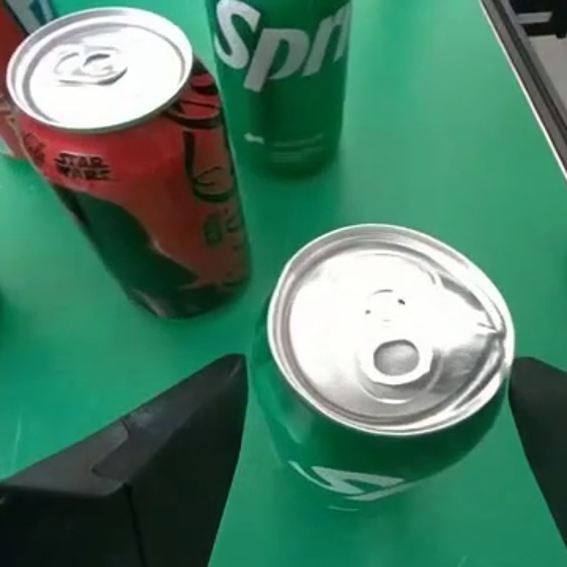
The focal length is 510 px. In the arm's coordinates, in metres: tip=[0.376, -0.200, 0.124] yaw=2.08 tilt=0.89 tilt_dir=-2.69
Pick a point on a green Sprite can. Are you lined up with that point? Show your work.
Green Sprite can: pixel (388, 355)
Where the gripper would land if it went straight down: (380, 377)
Offset right in the image ≈ 0.001 m
Offset up in the image ≈ 0.004 m
Image right, in the arm's axes = (cos(yaw), sin(yaw)) = (cos(2.08), sin(2.08)) = (-0.487, 0.873)
Image up, in the arm's axes = (-sin(yaw), cos(yaw)) = (-0.873, -0.487)
Move = offset right · image right + offset up · image up = 0.001 · (-0.487, 0.873) + 0.004 · (-0.873, -0.487) = (-0.004, -0.001) m
Goal = tip + move = (0.376, -0.200) + (-0.004, -0.001) = (0.372, -0.201) m
Distance to move = √((-0.004)² + (-0.001)²) = 0.004 m
Lined up (within 0.02 m)? 0.004 < 0.02, so yes
